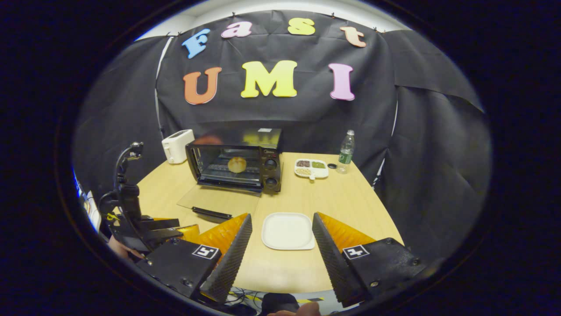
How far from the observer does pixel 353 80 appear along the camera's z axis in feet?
2.286

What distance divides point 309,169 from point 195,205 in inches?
19.17

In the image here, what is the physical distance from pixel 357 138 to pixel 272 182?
72.7cm

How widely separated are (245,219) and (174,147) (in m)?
0.685

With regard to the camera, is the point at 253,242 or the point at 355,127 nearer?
the point at 253,242

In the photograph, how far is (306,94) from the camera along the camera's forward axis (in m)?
0.767

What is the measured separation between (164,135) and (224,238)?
3.594 ft

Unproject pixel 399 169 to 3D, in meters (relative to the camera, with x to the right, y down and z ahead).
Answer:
(0.814, 0.065, 0.709)

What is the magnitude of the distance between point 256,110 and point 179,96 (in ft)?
1.919

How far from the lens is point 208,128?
0.850 meters

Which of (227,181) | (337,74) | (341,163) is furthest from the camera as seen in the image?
(337,74)

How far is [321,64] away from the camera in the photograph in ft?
2.230

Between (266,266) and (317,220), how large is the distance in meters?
0.243

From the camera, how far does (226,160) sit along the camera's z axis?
589mm

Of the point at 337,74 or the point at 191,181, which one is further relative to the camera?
the point at 337,74

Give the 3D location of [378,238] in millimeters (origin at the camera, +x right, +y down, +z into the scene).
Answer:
(278, 255, 269)

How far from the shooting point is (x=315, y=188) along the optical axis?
20.11 inches

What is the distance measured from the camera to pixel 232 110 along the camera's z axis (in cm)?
81.4

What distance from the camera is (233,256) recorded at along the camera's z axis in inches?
2.94

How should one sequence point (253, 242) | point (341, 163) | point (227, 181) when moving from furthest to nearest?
point (341, 163) > point (227, 181) > point (253, 242)

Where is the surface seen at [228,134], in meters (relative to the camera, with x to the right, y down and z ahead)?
(-0.217, -0.122, 0.529)

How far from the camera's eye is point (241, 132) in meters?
0.547

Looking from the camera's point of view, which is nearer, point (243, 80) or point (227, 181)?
point (227, 181)
